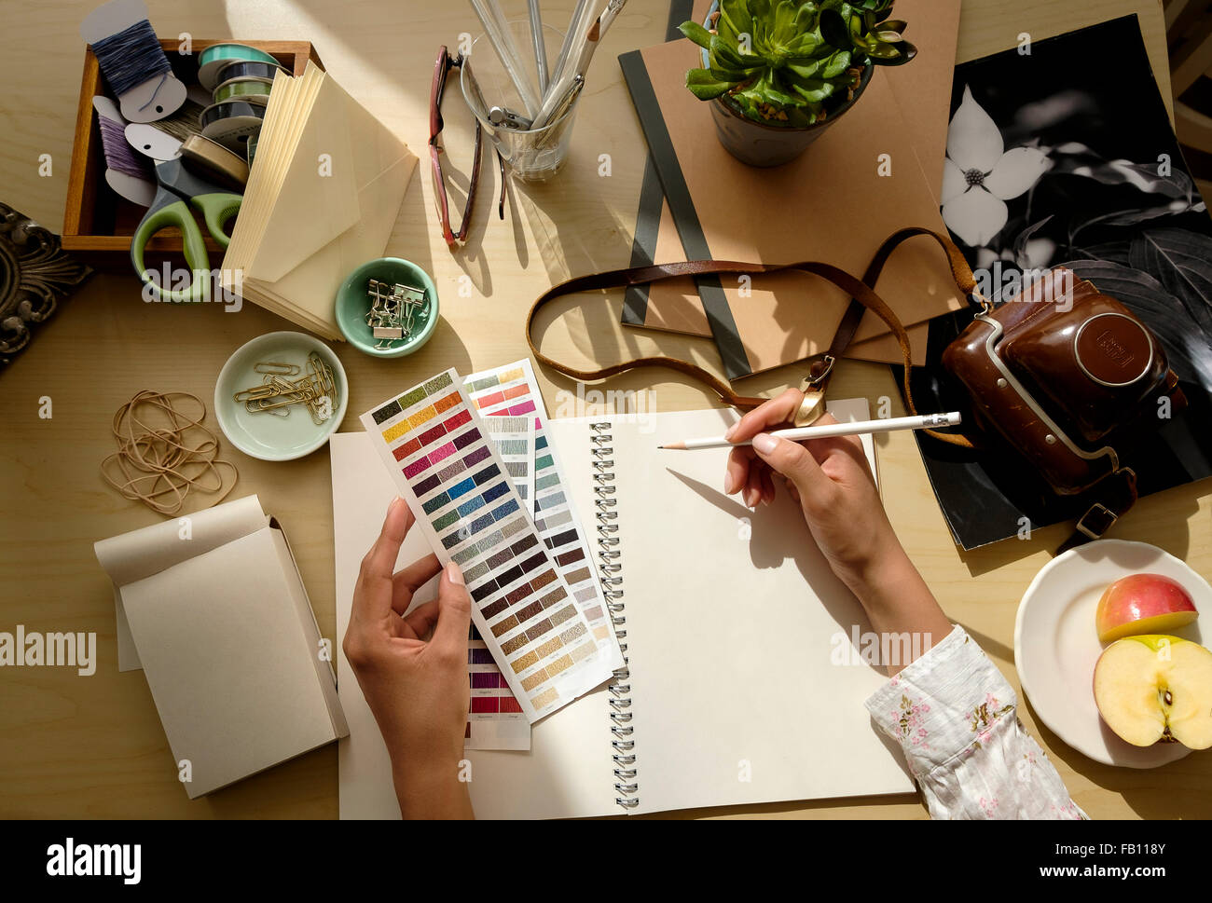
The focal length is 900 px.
the beige envelope seen at <316, 202> depth estimate:
52.6 cm.
the spiral notebook camera range:
57.4 cm.
the wooden box camera depth:
54.9 cm.
straight-line distance the spiral notebook seen at <677, 633> to the white pencil seen at <832, 430>:
16.0 cm.
the spot at <1155, 163> depth from viewpoint:
59.3 cm.
true distance the beige envelope seen at <316, 202> to the cardboard notepad cover seen at <234, 660>:
27.8 cm.
